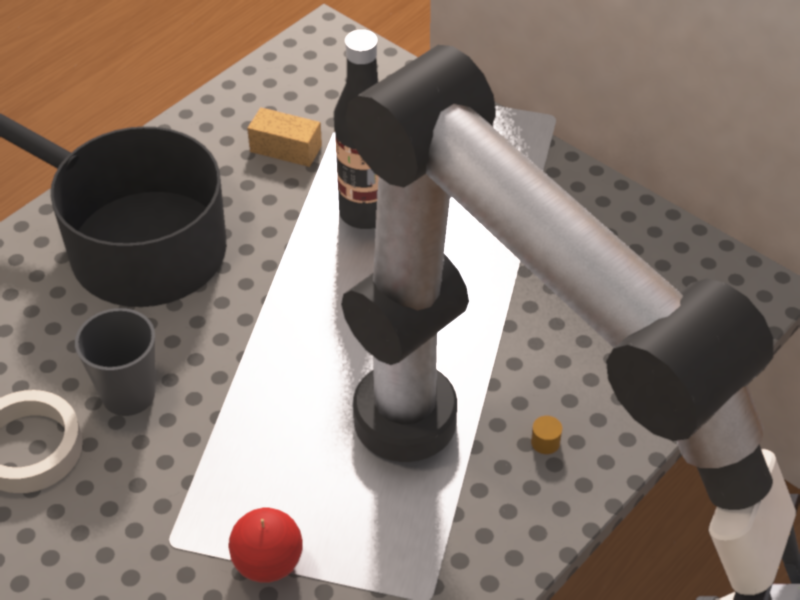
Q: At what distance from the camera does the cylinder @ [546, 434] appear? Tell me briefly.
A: 4.3 feet or so.
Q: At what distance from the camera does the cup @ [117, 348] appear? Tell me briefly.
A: 4.5 feet or so.
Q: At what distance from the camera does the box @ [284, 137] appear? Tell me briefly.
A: 5.1 feet or so.
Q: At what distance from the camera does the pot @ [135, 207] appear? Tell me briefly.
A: 5.1 feet or so.
